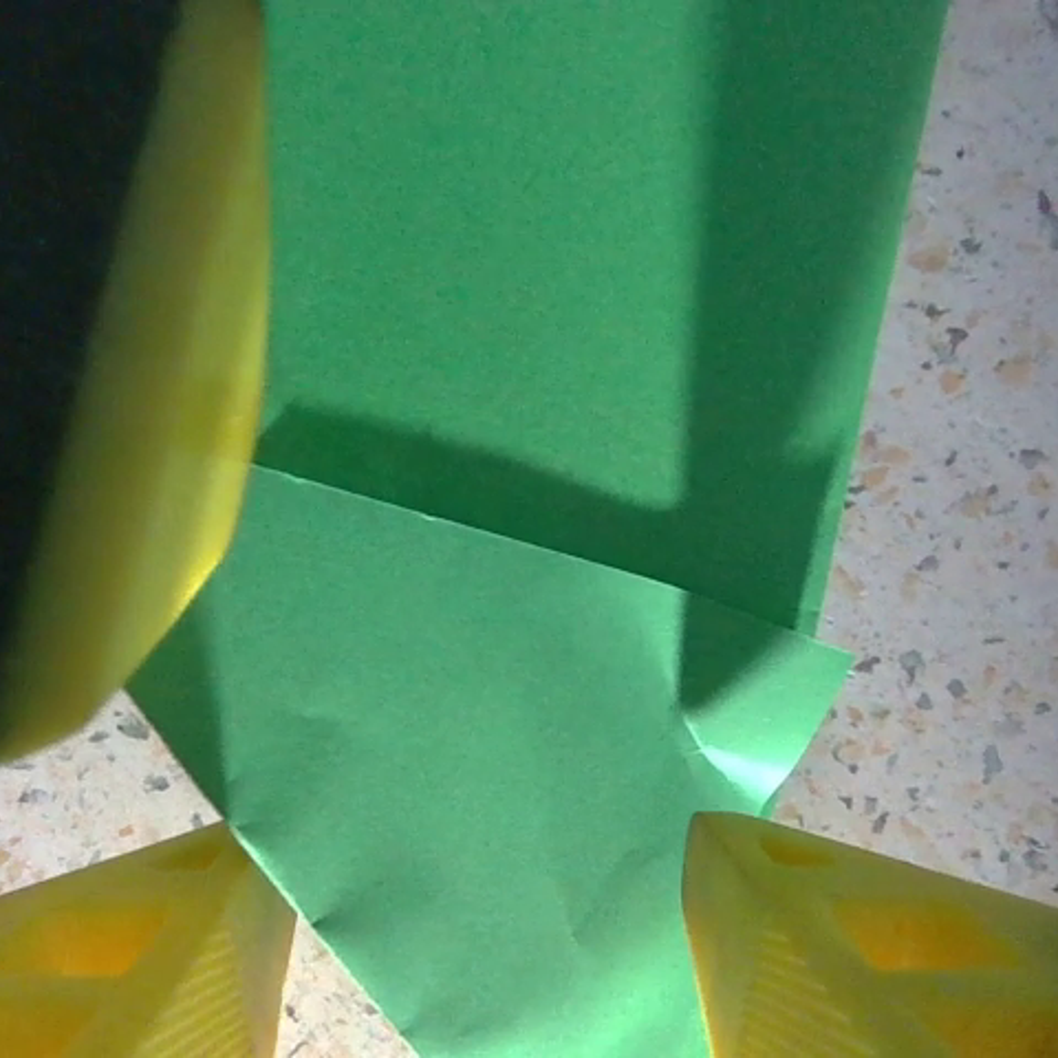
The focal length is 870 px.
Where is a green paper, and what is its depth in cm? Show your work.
Position in the image: (424, 710)
Edge pixels: (371, 994), (537, 548)
Size in pixels = √((537 − 371)² + (994 − 548)²) = 476 px
Actual size ≈ 5.9 cm
Depth = focal length × actual size / size in pixels = 870 × 5.9 / 476 = 10.8 cm
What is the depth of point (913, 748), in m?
0.10
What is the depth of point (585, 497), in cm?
10.3
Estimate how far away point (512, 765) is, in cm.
10.2
